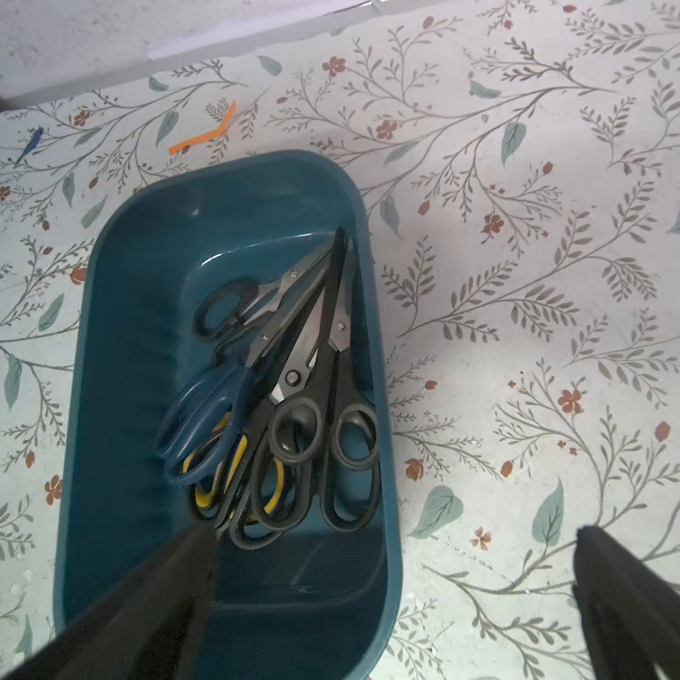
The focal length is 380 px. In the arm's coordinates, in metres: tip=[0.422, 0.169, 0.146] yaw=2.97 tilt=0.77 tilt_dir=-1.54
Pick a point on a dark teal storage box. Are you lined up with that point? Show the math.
Dark teal storage box: at (303, 615)
Where the gripper would land if it went straight down: (436, 497)
Offset right in the picture ≈ -0.076 m
Offset up in the picture ≈ -0.060 m
Picture right, in the arm's axes = (cos(yaw), sin(yaw)) = (cos(2.97), sin(2.97)) = (-0.985, 0.171)
Picture up, in the arm's axes = (-sin(yaw), cos(yaw)) = (-0.171, -0.985)
Move = offset right · picture right + offset up · picture up = -0.076 · (-0.985, 0.171) + (-0.060) · (-0.171, -0.985) = (0.085, 0.046) m
New position = tip + move = (0.422, 0.169) + (0.085, 0.046) = (0.507, 0.215) m
Length of the move = √(0.085² + 0.046²) = 0.097 m
Lined up (within 0.02 m)? 0.097 ≥ 0.02, so no
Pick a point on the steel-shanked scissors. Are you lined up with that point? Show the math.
Steel-shanked scissors: at (216, 395)
Where the gripper would land if it went straight down: (436, 497)
Offset right in the picture ≈ -0.142 m
Offset up in the picture ≈ 0.056 m
Picture right, in the arm's axes = (cos(yaw), sin(yaw)) = (cos(2.97), sin(2.97)) = (-0.985, 0.171)
Picture up, in the arm's axes = (-sin(yaw), cos(yaw)) = (-0.171, -0.985)
Move = offset right · picture right + offset up · picture up = -0.142 · (-0.985, 0.171) + 0.056 · (-0.171, -0.985) = (0.130, -0.079) m
New position = tip + move = (0.422, 0.169) + (0.130, -0.079) = (0.552, 0.090) m
Length of the move = √(0.130² + (-0.079)²) = 0.152 m
Lined up (within 0.02 m)? 0.152 ≥ 0.02, so no
